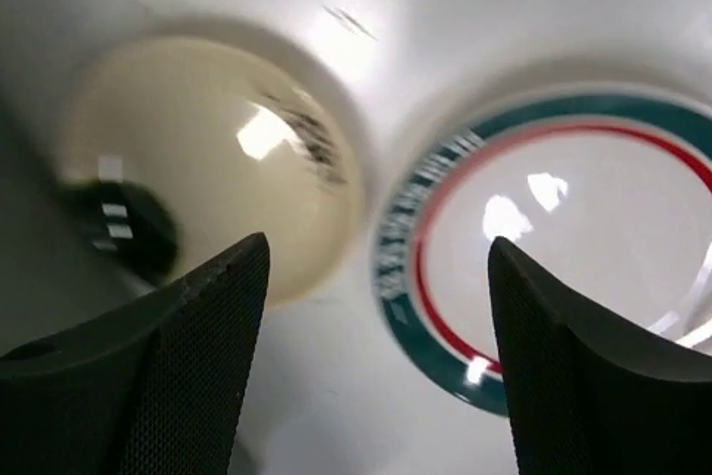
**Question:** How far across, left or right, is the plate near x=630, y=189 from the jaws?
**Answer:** right by 0.113 meters

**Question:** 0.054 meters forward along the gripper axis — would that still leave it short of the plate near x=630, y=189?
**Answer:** yes

